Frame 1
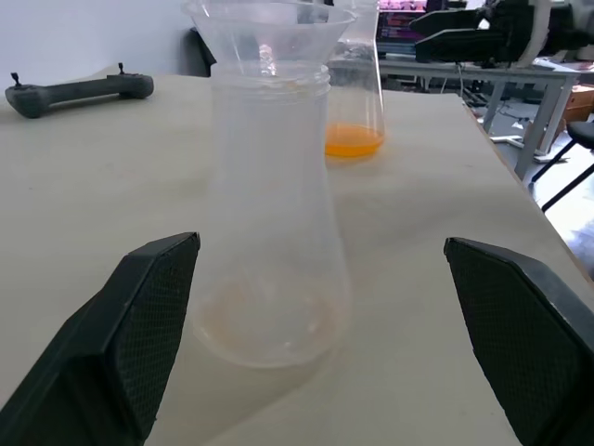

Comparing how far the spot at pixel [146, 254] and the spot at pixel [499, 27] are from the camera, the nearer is the spot at pixel [146, 254].
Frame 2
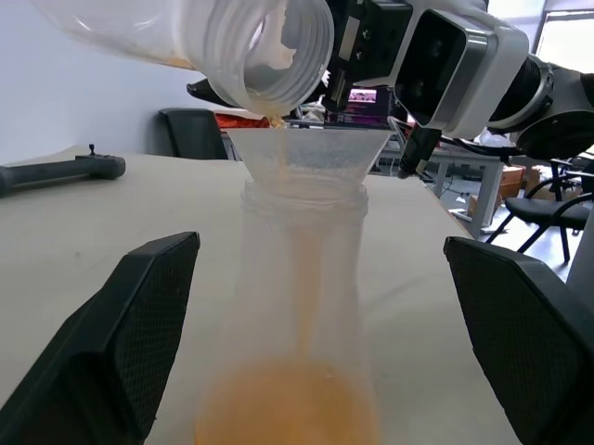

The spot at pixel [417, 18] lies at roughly 16 cm from the camera.
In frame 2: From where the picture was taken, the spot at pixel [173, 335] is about 8 cm away.
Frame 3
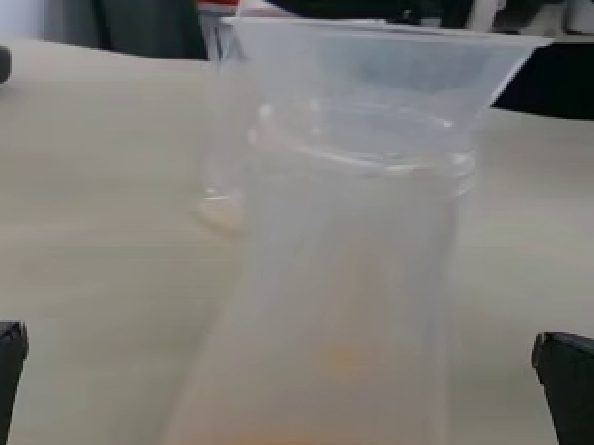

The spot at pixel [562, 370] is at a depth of 10 cm.
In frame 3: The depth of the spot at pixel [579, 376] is 9 cm.
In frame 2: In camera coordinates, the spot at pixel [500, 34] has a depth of 14 cm.
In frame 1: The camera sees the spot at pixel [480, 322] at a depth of 8 cm.
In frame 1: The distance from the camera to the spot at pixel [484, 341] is 8 cm.
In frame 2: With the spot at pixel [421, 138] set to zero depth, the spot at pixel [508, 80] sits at -4 cm.
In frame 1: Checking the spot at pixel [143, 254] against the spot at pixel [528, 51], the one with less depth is the spot at pixel [143, 254].
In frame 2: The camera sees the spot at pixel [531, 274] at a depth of 7 cm.
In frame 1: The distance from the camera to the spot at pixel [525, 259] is 7 cm.
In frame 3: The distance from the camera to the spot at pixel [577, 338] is 10 cm.
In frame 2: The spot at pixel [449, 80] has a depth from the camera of 15 cm.
